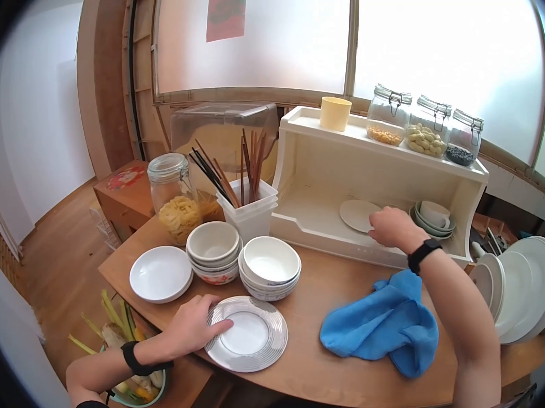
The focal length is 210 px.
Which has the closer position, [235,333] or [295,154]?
[235,333]

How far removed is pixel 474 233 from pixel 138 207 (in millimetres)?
1312

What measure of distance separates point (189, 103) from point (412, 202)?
0.905 metres

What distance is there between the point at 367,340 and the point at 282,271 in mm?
207

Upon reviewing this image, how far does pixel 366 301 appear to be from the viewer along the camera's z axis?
31.8cm

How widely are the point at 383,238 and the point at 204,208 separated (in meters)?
0.440

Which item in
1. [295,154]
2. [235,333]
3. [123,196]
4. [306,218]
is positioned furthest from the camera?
[123,196]

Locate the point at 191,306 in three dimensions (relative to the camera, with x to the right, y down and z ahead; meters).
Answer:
(-0.137, 0.172, 0.303)

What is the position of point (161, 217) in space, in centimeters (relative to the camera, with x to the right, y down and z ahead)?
(-26.9, 3.4, 45.6)

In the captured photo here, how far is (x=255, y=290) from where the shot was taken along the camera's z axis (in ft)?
1.119

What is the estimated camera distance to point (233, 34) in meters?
0.549

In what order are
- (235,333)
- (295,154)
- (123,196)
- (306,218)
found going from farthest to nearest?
(123,196)
(295,154)
(306,218)
(235,333)

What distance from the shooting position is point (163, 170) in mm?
405

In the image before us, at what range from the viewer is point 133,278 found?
0.347m

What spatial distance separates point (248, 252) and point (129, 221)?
0.787 metres

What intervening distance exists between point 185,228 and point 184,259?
8.1 centimetres

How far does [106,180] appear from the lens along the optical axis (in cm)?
93.5

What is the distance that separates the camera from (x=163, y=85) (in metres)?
0.800

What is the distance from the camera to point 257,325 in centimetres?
33.0

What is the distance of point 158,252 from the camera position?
41.4 centimetres

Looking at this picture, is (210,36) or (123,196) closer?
(210,36)

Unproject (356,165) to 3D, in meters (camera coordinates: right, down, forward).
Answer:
(0.256, -0.119, 0.598)
